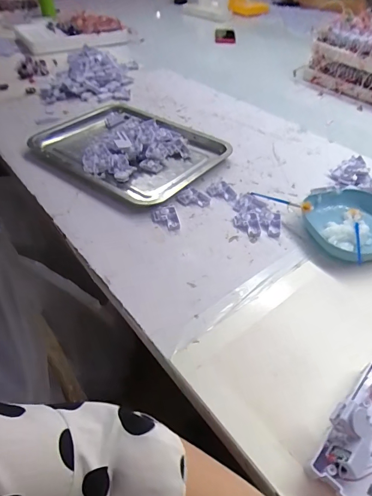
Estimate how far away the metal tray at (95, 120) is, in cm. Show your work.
Edges: (28, 140), (231, 152)
True size: about 40.5 cm
Size in pixels = sqrt((231 - 28)^2 + (152 - 140)^2) = 203 px
Focal length: about 350 px
Distance = focal length * true size / size in pixels = 350 * 40.5 / 203 = 69.8 cm
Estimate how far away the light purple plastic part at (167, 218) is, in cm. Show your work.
Edges: (151, 218), (178, 218)
True size: about 4.3 cm
Size in pixels = 178 - 151 = 27 px
Distance = focal length * true size / size in pixels = 350 * 4.3 / 27 = 55.7 cm
